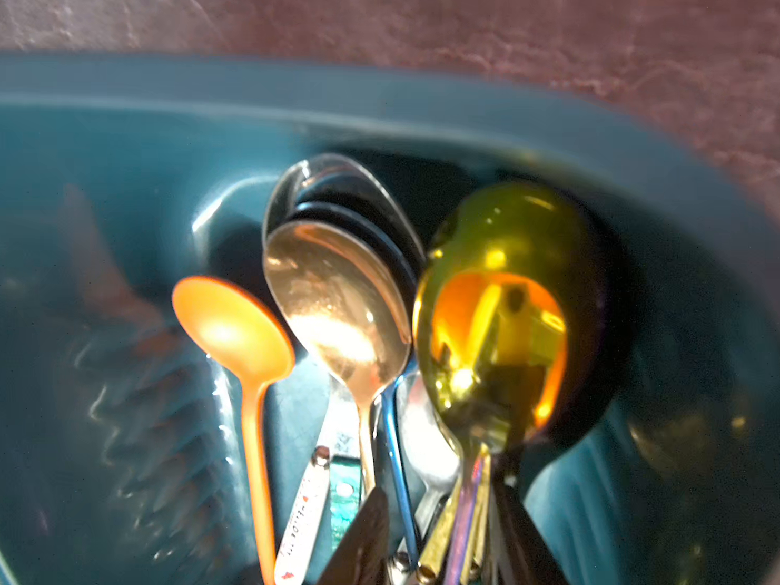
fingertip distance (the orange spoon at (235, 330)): 0.079 metres
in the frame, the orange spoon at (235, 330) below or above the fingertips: above
